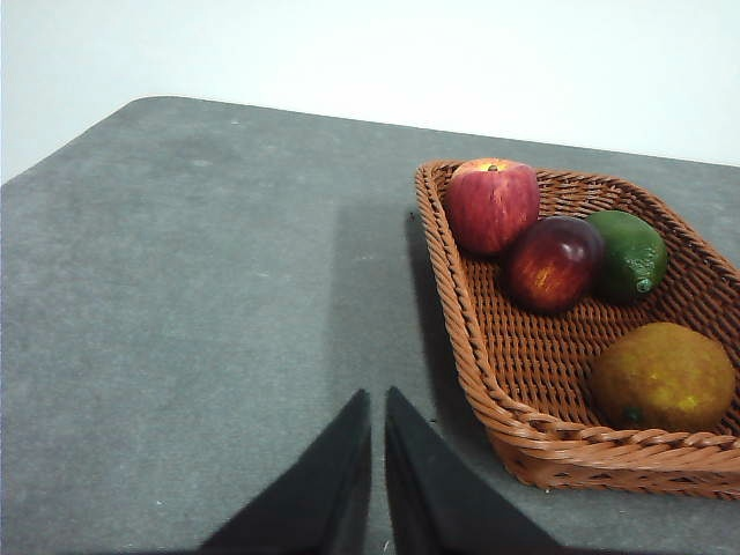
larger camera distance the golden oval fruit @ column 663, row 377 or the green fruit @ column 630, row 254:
green fruit
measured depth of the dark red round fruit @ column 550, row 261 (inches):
13
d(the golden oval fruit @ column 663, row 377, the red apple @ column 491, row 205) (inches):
6
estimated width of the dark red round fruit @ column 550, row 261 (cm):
7
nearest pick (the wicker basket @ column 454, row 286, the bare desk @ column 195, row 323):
wicker basket
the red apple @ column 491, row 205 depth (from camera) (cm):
37
